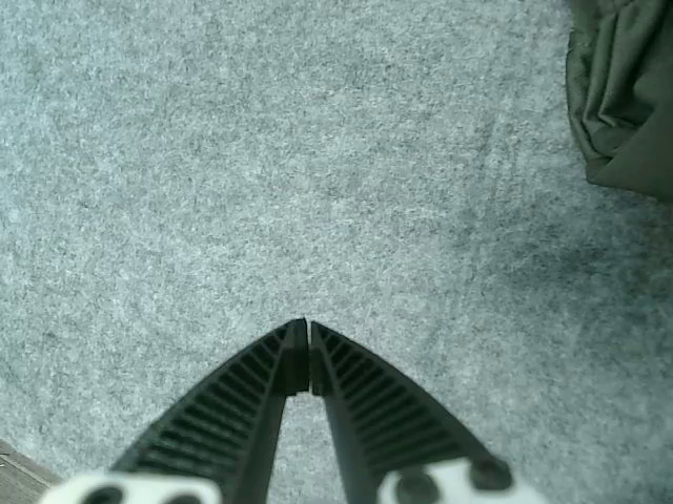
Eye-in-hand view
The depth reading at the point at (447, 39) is 21 cm.
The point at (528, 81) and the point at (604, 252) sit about 8 cm from each other.
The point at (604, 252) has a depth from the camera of 19 cm.
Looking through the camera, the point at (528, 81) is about 20 cm away.
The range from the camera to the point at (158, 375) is 26 cm.
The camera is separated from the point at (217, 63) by 25 cm.
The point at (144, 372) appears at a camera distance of 26 cm.
